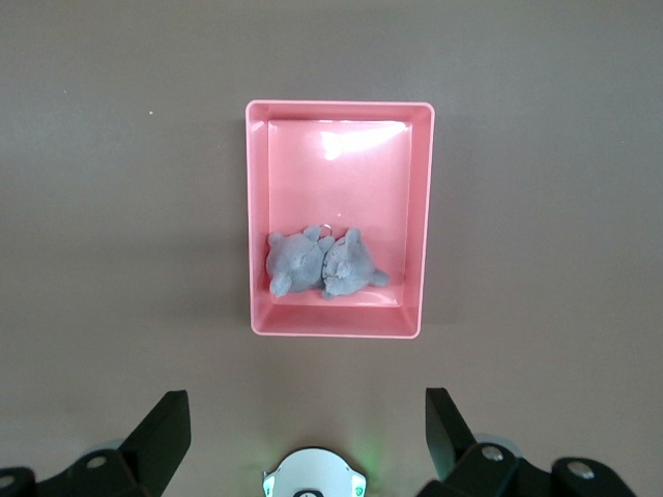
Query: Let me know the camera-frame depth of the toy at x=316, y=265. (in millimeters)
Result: 596
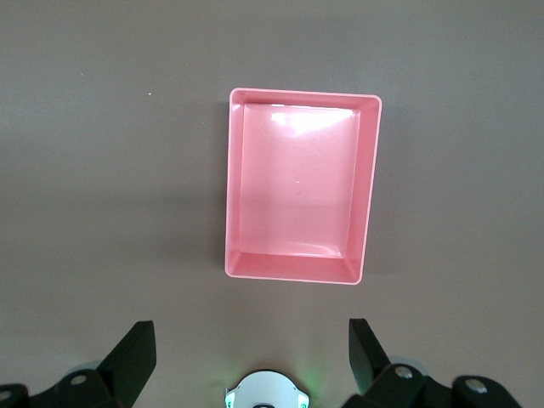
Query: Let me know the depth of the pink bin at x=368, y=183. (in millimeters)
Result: 558
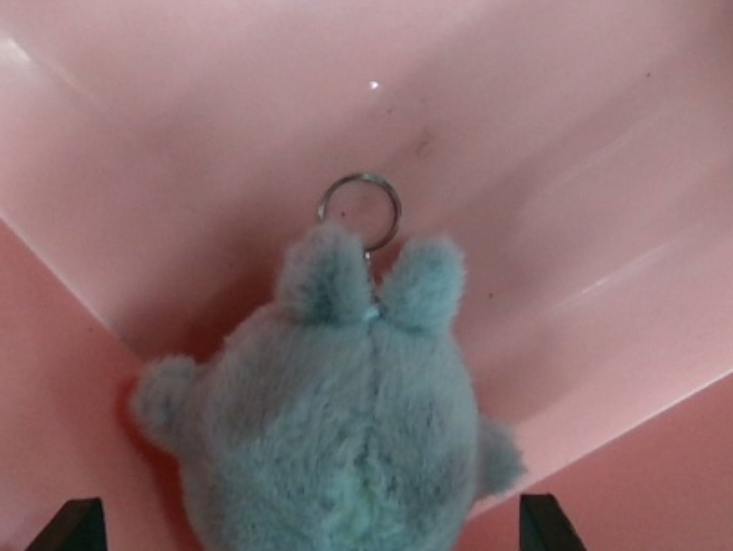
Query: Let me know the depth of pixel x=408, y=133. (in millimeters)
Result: 201
